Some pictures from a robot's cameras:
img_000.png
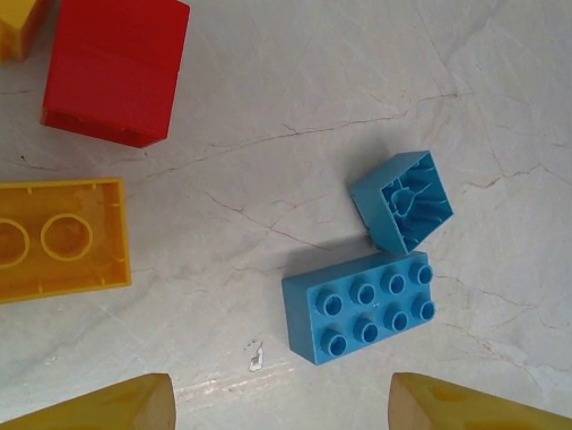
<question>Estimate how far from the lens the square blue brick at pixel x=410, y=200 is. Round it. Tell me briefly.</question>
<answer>Maybe 19 cm.</answer>
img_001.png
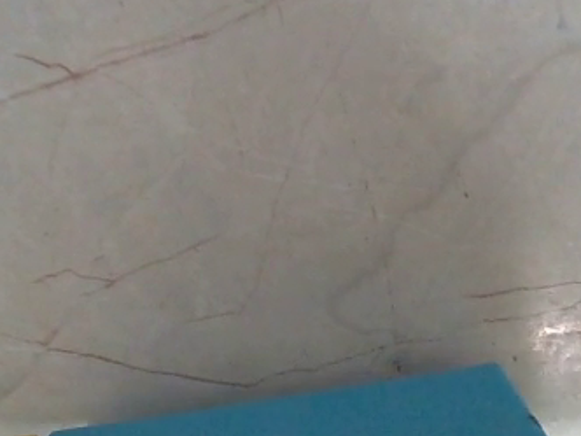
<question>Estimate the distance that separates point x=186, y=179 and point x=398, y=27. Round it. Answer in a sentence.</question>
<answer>My estimate is 3 cm.</answer>
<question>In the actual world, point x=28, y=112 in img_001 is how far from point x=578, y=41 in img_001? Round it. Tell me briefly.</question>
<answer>Looks like 7 cm.</answer>
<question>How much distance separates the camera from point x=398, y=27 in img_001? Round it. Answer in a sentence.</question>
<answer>Point x=398, y=27 in img_001 sits about 9 cm away.</answer>
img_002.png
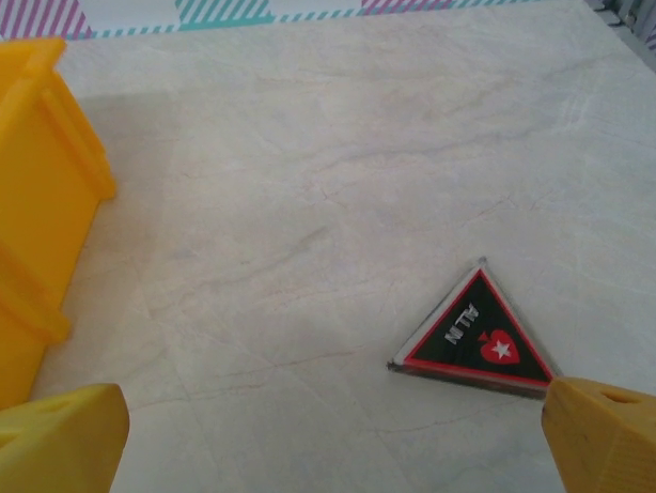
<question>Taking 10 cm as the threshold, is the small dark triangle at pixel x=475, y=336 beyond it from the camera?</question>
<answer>yep</answer>
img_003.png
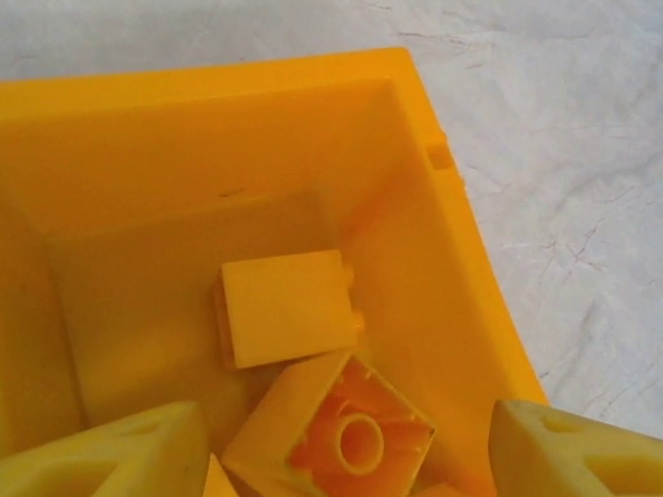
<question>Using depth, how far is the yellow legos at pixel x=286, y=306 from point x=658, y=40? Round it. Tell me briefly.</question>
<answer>Just about 29 cm.</answer>
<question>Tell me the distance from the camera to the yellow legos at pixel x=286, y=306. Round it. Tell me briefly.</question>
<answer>About 16 cm.</answer>
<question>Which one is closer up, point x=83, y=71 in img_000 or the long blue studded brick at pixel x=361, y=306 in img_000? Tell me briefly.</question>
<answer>Going with point x=83, y=71 in img_000.</answer>
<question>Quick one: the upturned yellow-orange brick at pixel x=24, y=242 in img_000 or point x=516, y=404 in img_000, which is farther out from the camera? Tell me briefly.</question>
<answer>Farther: the upturned yellow-orange brick at pixel x=24, y=242 in img_000</answer>
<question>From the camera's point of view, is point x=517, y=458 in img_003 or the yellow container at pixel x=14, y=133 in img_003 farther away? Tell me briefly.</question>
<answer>The yellow container at pixel x=14, y=133 in img_003, by depth.</answer>
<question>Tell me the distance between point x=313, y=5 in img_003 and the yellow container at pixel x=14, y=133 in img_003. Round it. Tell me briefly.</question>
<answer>About 16 cm.</answer>
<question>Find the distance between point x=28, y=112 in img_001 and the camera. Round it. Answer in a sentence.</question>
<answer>That's 9 cm.</answer>
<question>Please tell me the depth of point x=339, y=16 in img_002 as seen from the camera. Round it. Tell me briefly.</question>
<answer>Looks like 40 cm.</answer>
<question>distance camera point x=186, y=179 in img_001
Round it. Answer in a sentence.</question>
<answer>It's about 9 cm away.</answer>
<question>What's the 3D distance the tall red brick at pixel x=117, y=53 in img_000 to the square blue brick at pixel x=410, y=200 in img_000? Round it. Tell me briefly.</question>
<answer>Straight line: 13 cm.</answer>
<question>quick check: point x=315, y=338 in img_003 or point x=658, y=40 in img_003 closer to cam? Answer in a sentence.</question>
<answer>Point x=315, y=338 in img_003 is closer to the camera.</answer>
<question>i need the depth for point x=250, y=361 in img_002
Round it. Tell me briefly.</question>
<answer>Roughly 18 cm.</answer>
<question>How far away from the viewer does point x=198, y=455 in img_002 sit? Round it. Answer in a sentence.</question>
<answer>The camera is 16 cm from point x=198, y=455 in img_002.</answer>
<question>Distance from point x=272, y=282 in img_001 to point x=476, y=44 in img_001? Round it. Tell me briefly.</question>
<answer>Straight line: 4 cm.</answer>
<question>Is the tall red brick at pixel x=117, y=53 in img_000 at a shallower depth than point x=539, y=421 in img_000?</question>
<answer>nope</answer>
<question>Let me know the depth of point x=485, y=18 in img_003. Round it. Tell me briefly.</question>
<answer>Around 26 cm.</answer>
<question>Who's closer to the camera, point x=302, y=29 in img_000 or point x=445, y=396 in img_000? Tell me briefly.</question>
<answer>Closer: point x=445, y=396 in img_000</answer>
